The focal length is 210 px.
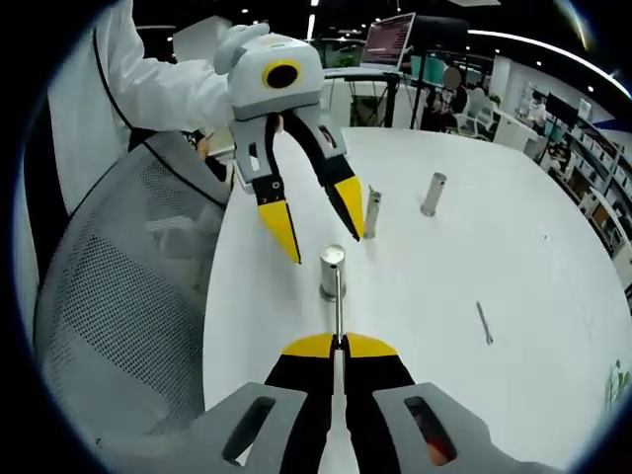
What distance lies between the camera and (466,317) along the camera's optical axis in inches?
7.18

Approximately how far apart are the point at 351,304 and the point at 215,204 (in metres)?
0.258

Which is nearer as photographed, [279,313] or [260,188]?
[260,188]

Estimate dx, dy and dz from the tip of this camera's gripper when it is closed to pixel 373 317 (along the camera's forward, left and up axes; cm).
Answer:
(6.6, -3.9, -1.0)

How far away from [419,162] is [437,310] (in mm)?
332

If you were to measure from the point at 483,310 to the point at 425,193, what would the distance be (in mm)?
216

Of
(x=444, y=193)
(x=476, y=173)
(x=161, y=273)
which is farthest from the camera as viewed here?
(x=476, y=173)

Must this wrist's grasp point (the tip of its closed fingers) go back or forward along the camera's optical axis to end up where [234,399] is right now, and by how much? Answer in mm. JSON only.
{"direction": "back", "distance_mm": 78}

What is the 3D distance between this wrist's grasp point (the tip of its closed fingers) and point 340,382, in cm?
6.2

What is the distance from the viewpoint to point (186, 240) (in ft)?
0.786

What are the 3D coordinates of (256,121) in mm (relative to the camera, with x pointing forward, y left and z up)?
(147, 60, 100)

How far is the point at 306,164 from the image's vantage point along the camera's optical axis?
383 mm

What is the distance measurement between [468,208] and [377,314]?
25.6cm

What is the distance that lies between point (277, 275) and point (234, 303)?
58mm

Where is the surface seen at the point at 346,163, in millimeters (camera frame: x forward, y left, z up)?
(160, -14, 64)

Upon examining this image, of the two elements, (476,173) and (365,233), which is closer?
(365,233)

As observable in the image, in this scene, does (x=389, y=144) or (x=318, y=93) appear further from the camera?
(x=389, y=144)

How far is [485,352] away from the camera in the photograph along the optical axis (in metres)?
0.153

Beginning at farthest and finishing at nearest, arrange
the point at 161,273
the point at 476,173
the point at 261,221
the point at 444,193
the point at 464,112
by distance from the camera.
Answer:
the point at 464,112
the point at 476,173
the point at 444,193
the point at 261,221
the point at 161,273

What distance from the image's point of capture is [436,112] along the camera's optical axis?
1.705 metres

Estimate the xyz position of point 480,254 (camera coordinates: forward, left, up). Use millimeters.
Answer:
(238, -212, -16)

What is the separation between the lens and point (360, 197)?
160mm

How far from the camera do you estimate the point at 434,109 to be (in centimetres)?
170.4

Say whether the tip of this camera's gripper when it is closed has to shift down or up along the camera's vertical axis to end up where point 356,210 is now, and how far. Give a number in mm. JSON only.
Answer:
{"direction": "up", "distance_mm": 86}

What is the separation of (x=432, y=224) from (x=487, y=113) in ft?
11.509

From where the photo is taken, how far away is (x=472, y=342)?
6.43 inches

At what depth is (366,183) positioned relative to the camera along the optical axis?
0.339m
